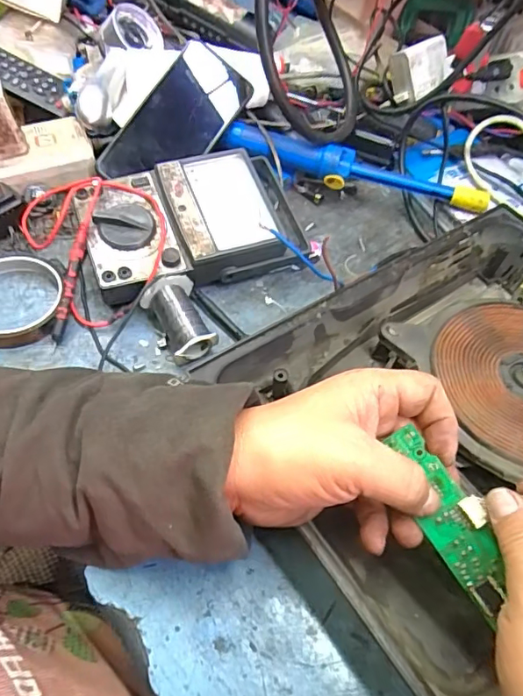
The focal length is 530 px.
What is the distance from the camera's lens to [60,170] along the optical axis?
1.649 feet

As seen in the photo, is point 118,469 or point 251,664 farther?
point 251,664

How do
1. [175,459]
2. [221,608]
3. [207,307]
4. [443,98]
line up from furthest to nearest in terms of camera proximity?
[443,98]
[207,307]
[221,608]
[175,459]

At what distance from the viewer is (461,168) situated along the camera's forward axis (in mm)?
552

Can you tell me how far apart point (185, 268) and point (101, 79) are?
23.2cm

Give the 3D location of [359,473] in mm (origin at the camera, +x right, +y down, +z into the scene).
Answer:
(48, 61, 257)

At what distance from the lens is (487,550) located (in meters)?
0.287

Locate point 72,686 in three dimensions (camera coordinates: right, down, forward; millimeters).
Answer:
(-110, 198, 308)

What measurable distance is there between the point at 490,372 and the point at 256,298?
20.2 cm

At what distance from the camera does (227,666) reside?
309 millimetres

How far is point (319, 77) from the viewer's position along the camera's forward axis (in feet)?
2.080

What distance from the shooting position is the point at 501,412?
36.5 cm

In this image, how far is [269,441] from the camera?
270mm

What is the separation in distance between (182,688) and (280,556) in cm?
9.4

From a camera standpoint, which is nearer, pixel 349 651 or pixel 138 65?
pixel 349 651

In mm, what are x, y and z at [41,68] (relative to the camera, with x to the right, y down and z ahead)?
(-236, -300, 565)

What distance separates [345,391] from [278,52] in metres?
0.545

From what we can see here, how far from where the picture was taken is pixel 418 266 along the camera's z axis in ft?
1.496

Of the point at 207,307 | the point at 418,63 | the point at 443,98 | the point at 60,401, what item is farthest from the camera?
the point at 418,63

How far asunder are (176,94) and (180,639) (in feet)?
1.513

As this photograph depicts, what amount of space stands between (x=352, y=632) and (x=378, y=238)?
35.6 cm

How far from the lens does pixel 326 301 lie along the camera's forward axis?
0.413 metres

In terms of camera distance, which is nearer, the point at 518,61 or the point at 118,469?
the point at 118,469
